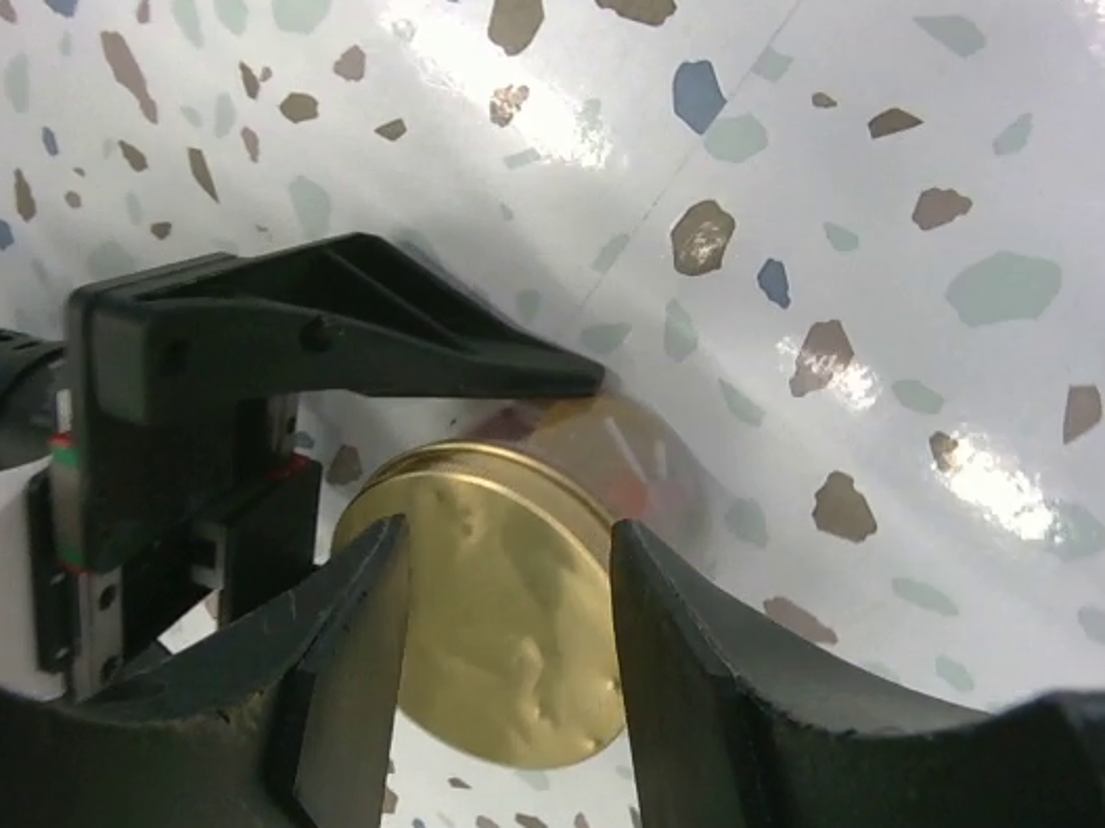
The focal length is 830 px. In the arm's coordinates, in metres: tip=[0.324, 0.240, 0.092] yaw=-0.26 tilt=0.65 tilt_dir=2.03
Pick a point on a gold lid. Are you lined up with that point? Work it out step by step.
Gold lid: at (509, 678)
Where the gripper would land if lowered straight down: (654, 387)
Offset right in the picture ≈ -0.011 m
Offset up in the picture ≈ -0.053 m
Picture right, in the arm's axes = (cos(yaw), sin(yaw)) = (cos(-0.26), sin(-0.26)) = (0.966, -0.257)
Picture up, in the arm's axes = (-sin(yaw), cos(yaw)) = (0.257, 0.966)
Move = offset right × picture right + offset up × picture up = -0.011 × (0.966, -0.257) + (-0.053) × (0.257, 0.966) = (-0.024, -0.048) m
New position = tip + move = (0.324, 0.240) + (-0.024, -0.048) = (0.300, 0.192) m
Length of the move = √((-0.024)² + (-0.048)²) = 0.054 m
Lined up (within 0.02 m)? 0.054 ≥ 0.02, so no
